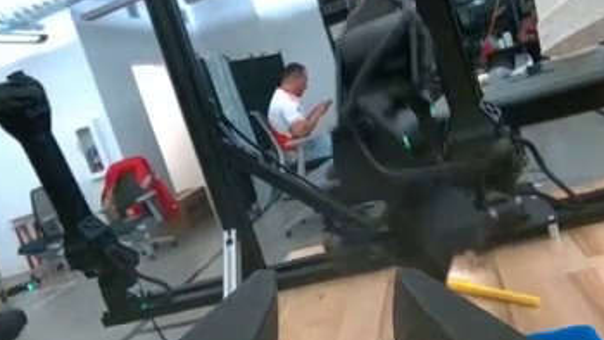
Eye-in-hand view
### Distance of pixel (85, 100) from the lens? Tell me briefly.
The camera is separated from pixel (85, 100) by 4933 mm.

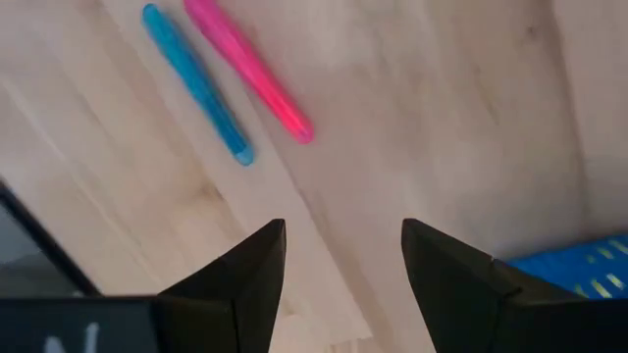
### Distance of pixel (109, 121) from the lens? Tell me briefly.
The camera is separated from pixel (109, 121) by 184 mm.

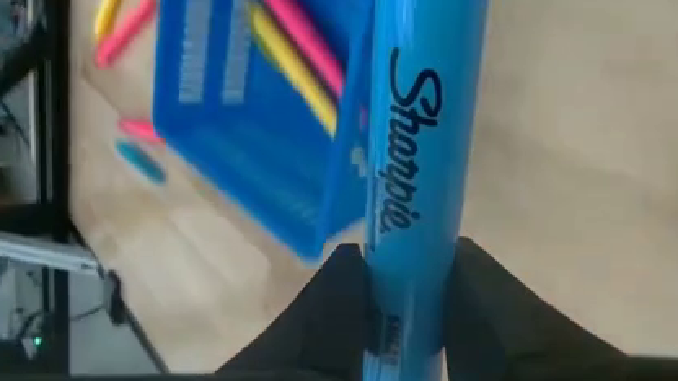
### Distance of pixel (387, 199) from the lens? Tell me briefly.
The camera is separated from pixel (387, 199) by 85 mm.

